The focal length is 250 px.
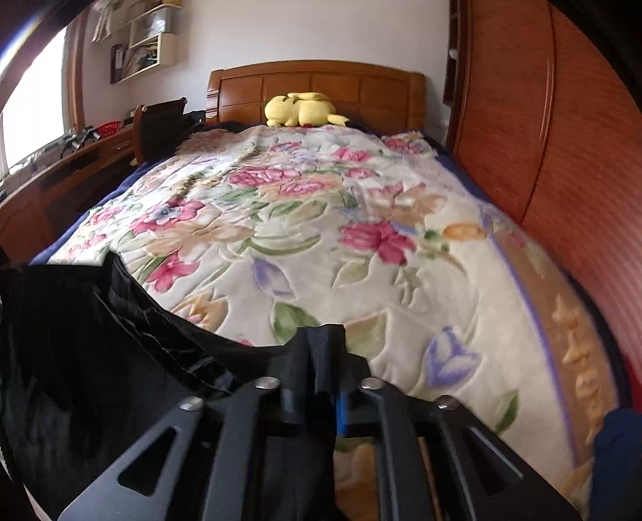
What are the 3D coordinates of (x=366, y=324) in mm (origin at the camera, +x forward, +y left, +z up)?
(336, -63, -70)

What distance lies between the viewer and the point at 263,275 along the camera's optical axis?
0.396 meters

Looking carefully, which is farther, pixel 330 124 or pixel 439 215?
pixel 330 124

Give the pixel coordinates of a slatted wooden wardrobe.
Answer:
(561, 160)

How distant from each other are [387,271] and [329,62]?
1423mm

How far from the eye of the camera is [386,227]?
20.10 inches

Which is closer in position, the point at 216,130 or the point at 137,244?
the point at 137,244

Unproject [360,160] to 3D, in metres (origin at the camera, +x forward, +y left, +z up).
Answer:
(0.861, -0.148, 0.416)

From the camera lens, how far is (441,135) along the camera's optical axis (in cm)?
129.3

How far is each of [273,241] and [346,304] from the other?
0.192 meters

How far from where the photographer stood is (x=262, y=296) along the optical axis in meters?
0.366

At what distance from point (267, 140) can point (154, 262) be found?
2.930ft

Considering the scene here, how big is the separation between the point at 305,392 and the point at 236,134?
1.414 m

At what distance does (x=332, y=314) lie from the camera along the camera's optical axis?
1.142 feet

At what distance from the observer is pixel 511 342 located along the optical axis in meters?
0.272

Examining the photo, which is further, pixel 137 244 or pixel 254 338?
pixel 137 244

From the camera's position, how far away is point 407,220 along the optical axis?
53.1 cm

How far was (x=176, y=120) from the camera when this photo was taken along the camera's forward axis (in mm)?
1026
